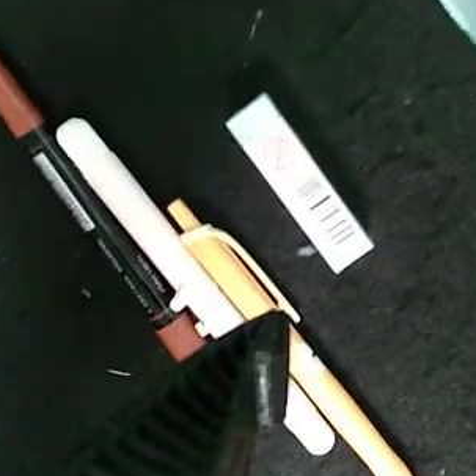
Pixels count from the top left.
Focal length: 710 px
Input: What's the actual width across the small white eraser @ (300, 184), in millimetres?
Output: 17 mm.
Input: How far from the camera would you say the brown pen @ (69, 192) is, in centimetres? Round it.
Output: 23 cm.
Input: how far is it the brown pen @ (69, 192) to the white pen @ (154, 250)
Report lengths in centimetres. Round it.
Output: 3 cm.
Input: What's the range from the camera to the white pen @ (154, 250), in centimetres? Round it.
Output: 24 cm.
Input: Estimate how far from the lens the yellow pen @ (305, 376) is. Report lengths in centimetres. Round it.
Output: 25 cm.
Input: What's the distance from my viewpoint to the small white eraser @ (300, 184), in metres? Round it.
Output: 0.24 m.
